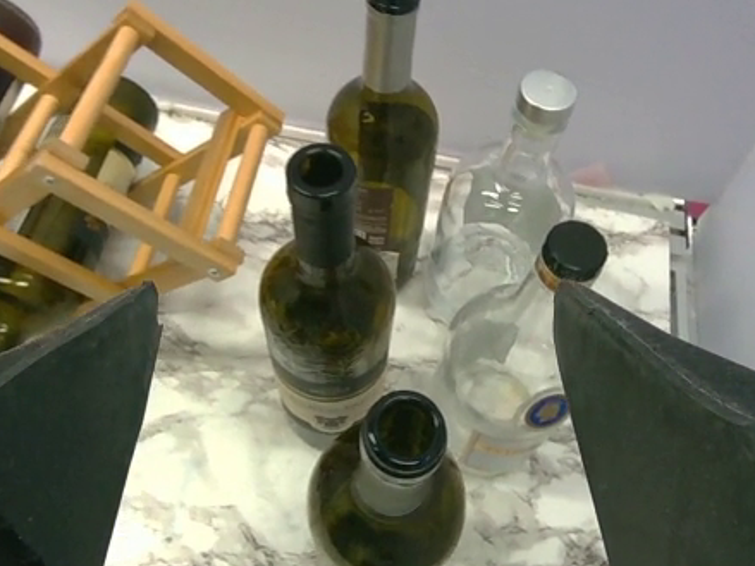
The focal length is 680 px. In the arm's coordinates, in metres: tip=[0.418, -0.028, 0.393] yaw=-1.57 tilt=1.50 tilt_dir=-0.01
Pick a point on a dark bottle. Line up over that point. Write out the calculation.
Dark bottle: pixel (387, 498)
Spot straight below the gripper: (343, 490)
Error right in the picture ≈ 0.016 m
Error up in the picture ≈ -0.012 m
Picture right, in the arm's axes = (cos(yaw), sin(yaw)) = (cos(-1.57), sin(-1.57)) = (0.001, -1.000)
Picture up, in the arm's axes = (-sin(yaw), cos(yaw)) = (1.000, 0.001)
Move = error right × picture right + error up × picture up = 0.016 × (0.001, -1.000) + (-0.012) × (1.000, 0.001) = (-0.012, -0.016) m
Goal = tip + move = (0.418, -0.028) + (-0.012, -0.016) = (0.406, -0.044) m
Length of the move = √((-0.012)² + (-0.016)²) = 0.02000 m
Lined up before moving (within 0.02 m)? 0.02000 ≥ 0.02, so no
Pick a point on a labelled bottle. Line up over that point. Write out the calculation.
Labelled bottle: pixel (384, 119)
Spot straight below the gripper: (343, 490)
Error right in the picture ≈ 0.020 m
Error up in the picture ≈ 0.215 m
Picture right, in the arm's axes = (cos(yaw), sin(yaw)) = (cos(-1.57), sin(-1.57)) = (0.001, -1.000)
Picture up, in the arm's axes = (-sin(yaw), cos(yaw)) = (1.000, 0.001)
Move = error right × picture right + error up × picture up = 0.020 × (0.001, -1.000) + 0.215 × (1.000, 0.001) = (0.215, -0.020) m
Goal = tip + move = (0.418, -0.028) + (0.215, -0.020) = (0.633, -0.048) m
Length of the move = √(0.215² + (-0.020)²) = 0.216 m
Lined up before moving (within 0.02 m)? 0.216 ≥ 0.02, so no
